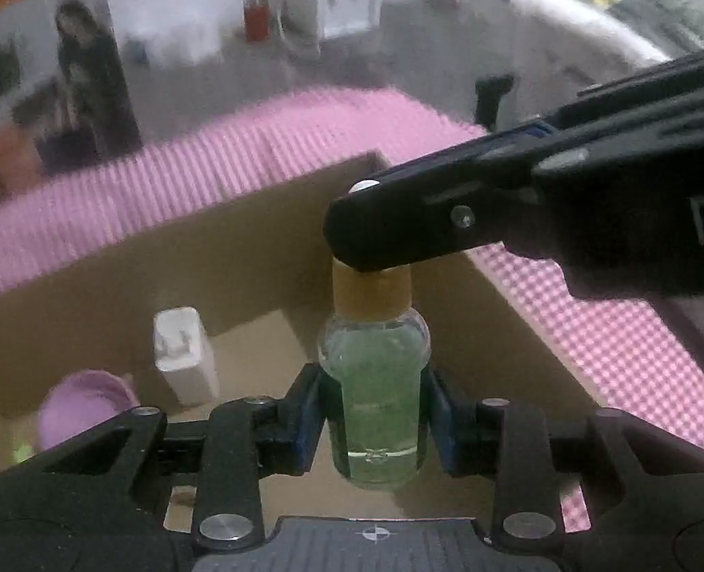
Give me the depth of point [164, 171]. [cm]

Approximately 42.0 cm

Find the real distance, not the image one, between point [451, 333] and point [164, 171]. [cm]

Approximately 28.7 cm

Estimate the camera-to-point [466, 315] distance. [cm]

Approximately 25.9 cm

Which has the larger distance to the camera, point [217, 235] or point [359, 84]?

Point [359, 84]

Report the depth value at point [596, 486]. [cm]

Approximately 7.7 cm

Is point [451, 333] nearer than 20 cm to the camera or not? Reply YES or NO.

NO

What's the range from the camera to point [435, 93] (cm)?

Approximately 131.4 cm

